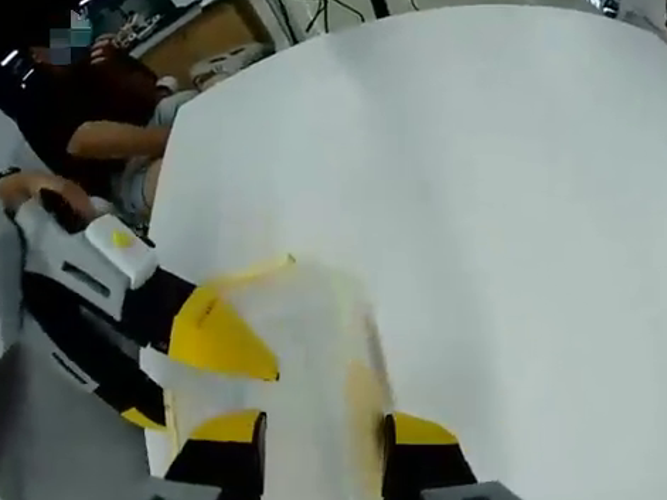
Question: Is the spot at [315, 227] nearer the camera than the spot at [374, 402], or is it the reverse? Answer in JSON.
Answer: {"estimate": "spot at [374, 402]"}

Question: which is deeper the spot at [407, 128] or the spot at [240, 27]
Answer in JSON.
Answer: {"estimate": "spot at [240, 27]"}

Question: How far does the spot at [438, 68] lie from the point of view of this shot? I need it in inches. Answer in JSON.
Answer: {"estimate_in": 11.0}

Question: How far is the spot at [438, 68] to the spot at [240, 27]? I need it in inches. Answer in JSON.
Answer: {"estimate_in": 63.0}

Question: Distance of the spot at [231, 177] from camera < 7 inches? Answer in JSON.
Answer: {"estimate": false}

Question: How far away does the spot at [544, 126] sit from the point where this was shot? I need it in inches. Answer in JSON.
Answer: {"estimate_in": 8.4}

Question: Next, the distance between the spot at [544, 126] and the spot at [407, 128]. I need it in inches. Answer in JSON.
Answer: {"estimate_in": 5.5}

